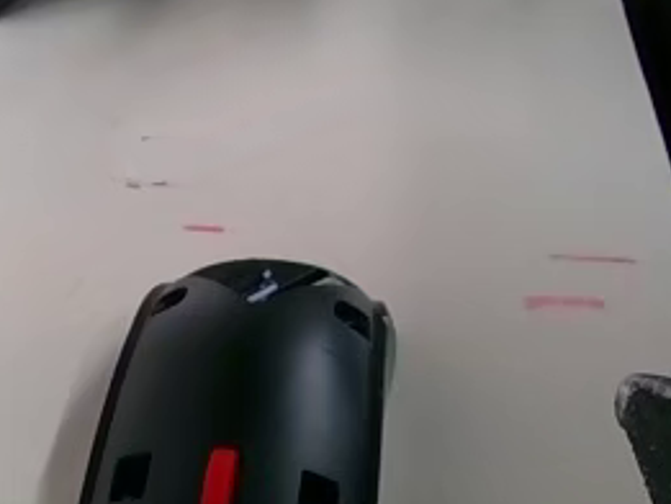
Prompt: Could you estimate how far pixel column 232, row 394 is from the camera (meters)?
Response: 0.201 meters

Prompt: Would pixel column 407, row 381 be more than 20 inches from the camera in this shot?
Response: nope

